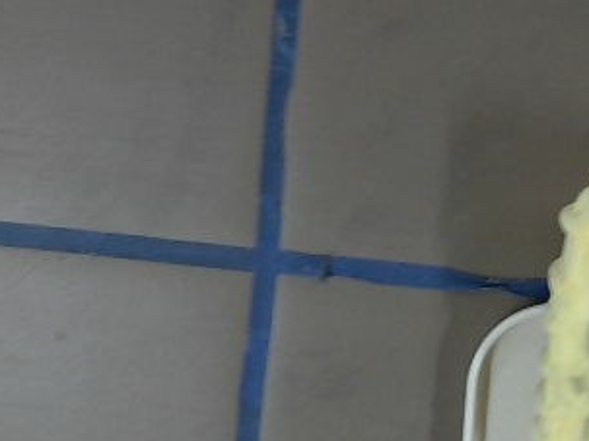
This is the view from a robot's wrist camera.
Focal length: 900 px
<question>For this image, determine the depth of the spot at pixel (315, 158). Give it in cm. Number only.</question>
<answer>35.7</answer>
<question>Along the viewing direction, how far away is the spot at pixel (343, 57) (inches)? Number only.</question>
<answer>13.7</answer>
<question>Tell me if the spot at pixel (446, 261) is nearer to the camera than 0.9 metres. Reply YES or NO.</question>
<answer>YES</answer>
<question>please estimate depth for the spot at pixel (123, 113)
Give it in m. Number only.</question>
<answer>0.363</answer>
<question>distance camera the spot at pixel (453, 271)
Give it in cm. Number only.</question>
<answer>35.9</answer>
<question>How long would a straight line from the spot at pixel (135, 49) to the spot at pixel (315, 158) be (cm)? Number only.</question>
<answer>8.1</answer>
